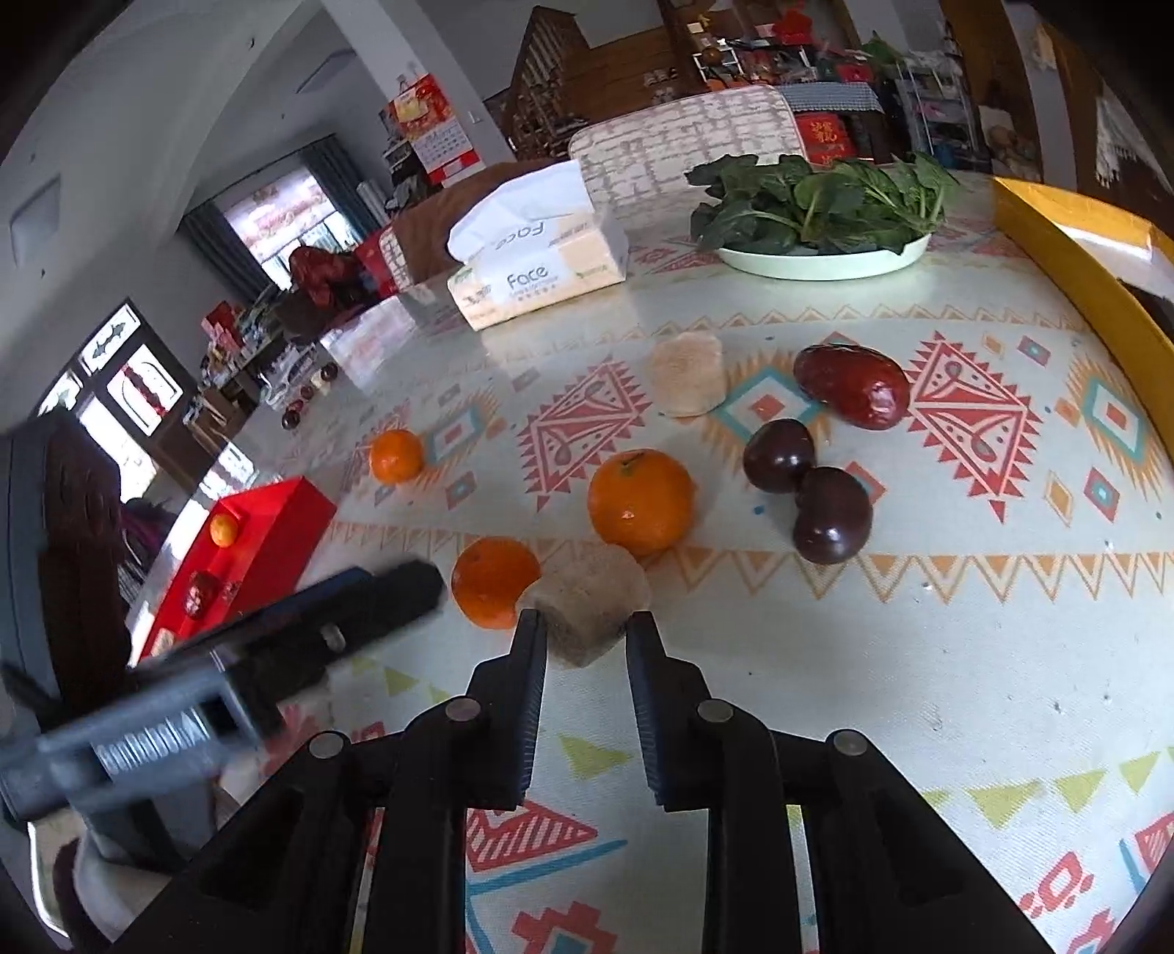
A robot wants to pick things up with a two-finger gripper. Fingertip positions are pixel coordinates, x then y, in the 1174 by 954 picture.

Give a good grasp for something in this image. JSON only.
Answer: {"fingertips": [[749, 536], [858, 474]]}

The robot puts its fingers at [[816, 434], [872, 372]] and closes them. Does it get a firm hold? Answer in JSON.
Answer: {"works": true}

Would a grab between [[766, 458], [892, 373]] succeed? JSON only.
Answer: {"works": false, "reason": "blocked"}

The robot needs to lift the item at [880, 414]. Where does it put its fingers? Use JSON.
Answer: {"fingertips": [[784, 365], [919, 448]]}

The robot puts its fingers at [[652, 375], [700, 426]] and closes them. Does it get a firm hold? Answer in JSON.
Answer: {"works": true}

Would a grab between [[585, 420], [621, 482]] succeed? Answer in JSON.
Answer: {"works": false, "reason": "misses"}

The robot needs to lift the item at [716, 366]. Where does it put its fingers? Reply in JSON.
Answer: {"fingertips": [[636, 404], [752, 370]]}

